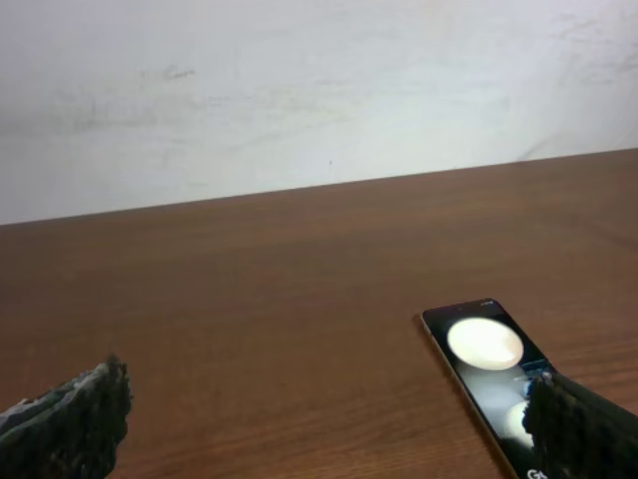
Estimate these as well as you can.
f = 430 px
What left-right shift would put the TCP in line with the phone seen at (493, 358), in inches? 4.6 inches to the right.
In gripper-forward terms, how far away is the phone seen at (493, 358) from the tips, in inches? Roughly 7.0 inches.
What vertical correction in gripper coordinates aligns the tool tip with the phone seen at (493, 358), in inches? 5.8 inches down.
